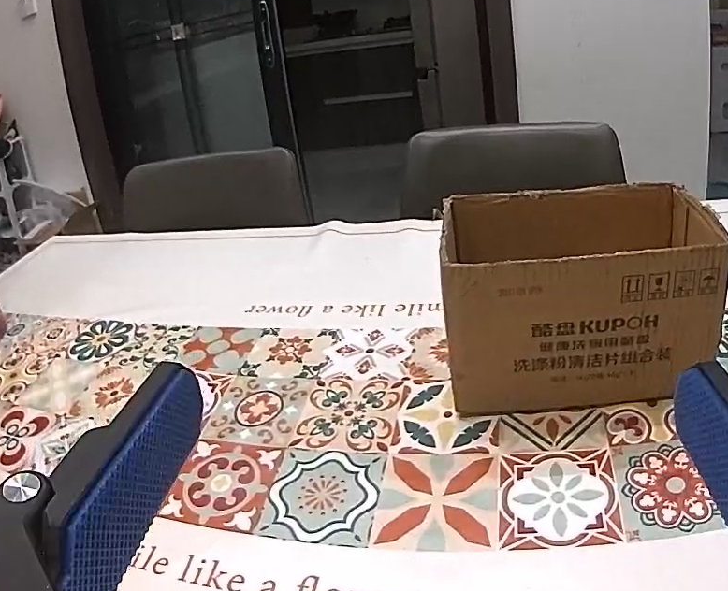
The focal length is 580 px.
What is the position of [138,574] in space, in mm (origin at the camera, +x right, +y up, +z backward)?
(-179, -222, -389)

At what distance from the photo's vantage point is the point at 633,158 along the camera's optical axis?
1.547m

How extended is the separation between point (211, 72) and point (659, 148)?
1.480m

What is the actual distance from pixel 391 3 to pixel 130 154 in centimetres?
225.5

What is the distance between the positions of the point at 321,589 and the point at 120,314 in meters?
0.532

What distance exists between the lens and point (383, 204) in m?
2.865

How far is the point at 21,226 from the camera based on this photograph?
1929 millimetres

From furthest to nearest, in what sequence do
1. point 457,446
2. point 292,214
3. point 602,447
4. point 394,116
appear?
point 394,116
point 292,214
point 457,446
point 602,447

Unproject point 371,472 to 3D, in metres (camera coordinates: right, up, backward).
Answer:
(0.003, -0.147, -0.463)

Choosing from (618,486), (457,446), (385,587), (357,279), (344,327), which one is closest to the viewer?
(385,587)

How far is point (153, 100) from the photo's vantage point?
1.914 m

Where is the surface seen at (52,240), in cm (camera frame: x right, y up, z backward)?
(-65.2, 8.8, -107.5)

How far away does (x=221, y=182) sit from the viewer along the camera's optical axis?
3.290ft

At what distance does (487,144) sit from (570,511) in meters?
0.670

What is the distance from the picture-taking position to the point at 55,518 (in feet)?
0.249

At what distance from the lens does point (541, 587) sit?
338 mm

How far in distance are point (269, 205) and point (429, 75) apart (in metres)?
1.062

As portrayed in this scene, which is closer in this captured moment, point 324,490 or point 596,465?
point 596,465

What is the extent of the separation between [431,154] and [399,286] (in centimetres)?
31.4

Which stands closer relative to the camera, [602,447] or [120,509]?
[120,509]

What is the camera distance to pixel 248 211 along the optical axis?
0.998 meters

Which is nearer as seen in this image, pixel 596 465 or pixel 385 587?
pixel 385 587

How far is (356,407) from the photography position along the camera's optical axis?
538mm
